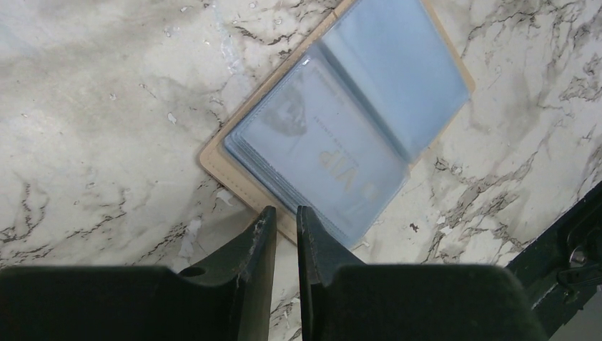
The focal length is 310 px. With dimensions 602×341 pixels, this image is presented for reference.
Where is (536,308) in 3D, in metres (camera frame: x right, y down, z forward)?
(0.228, 0.134, 0.293)

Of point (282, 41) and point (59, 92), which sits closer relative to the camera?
point (59, 92)

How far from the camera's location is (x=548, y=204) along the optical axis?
28.1 centimetres

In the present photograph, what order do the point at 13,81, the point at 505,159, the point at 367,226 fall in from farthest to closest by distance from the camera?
the point at 505,159, the point at 367,226, the point at 13,81

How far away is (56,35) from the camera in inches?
4.61

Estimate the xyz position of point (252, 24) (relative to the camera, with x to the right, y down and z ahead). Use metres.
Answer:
(-0.023, -0.069, 0.147)

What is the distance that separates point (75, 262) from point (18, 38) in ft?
0.291

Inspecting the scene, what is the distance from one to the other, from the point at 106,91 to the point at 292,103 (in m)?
0.079

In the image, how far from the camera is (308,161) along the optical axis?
0.157 meters

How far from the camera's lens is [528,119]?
249 millimetres

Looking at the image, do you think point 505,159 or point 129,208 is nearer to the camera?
point 129,208

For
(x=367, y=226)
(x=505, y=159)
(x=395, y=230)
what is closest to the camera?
(x=367, y=226)

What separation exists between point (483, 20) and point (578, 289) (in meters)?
0.295

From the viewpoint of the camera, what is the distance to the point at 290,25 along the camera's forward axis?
0.508 feet

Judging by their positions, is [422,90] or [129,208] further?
[422,90]

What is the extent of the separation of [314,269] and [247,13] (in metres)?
0.123

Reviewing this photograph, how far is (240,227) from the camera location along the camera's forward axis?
15.9 cm

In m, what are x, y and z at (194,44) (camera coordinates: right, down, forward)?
(-0.047, -0.056, 0.137)

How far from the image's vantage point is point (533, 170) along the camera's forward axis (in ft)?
0.861

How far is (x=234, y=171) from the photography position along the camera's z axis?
149 mm

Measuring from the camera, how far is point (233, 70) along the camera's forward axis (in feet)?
0.479

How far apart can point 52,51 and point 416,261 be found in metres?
0.230

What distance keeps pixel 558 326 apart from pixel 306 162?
0.354 metres
